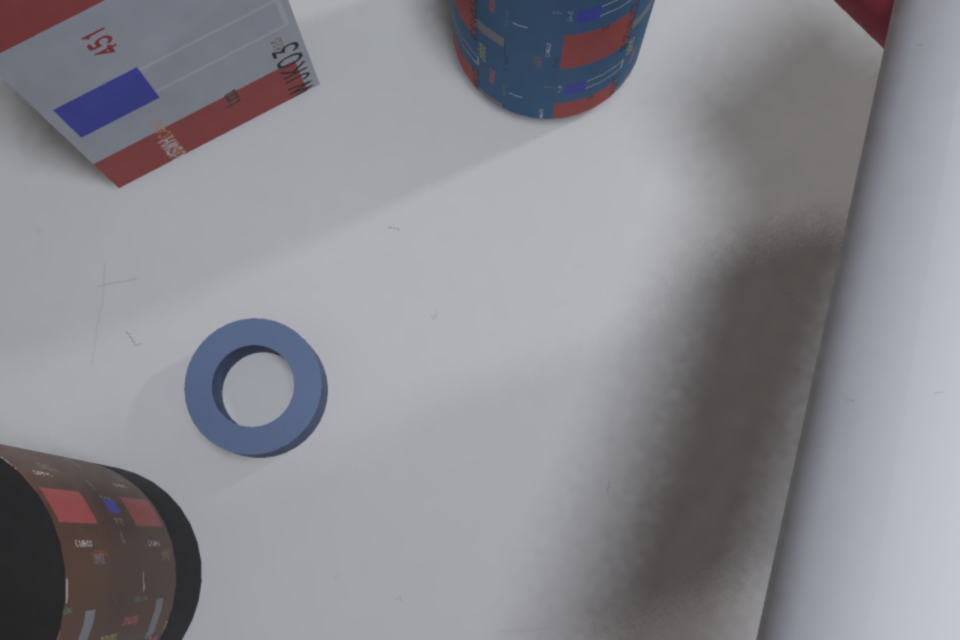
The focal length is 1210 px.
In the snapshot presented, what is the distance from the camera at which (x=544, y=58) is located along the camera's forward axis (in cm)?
44.1

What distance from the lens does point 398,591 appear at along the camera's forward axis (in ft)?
1.559

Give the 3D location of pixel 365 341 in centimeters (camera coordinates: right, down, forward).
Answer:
(-4.7, 0.9, 49.3)

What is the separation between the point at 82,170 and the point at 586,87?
212 mm

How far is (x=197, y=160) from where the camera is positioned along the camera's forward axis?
19.99 inches

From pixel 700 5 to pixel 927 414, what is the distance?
1.159 ft

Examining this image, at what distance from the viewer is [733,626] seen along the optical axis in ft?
1.547

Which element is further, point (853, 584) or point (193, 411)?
point (193, 411)

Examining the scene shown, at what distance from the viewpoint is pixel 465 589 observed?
475mm

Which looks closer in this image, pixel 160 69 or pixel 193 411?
pixel 160 69

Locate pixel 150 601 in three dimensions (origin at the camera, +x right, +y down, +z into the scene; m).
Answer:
(-0.110, 0.094, 0.406)

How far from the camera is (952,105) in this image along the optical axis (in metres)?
0.237

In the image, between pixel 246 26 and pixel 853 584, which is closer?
pixel 853 584

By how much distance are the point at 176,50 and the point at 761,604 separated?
30.2 centimetres

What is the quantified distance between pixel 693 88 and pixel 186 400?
244 mm

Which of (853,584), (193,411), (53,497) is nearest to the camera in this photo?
(853,584)

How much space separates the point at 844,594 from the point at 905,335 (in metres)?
0.049

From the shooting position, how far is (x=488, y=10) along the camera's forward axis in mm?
421

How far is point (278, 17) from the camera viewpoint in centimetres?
44.1

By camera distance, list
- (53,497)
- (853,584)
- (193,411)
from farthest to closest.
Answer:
(193,411) → (53,497) → (853,584)

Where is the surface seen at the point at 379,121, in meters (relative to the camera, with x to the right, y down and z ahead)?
(-0.042, -0.083, 0.510)

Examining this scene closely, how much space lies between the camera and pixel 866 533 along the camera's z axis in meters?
0.191

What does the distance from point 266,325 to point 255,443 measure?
4.6 centimetres
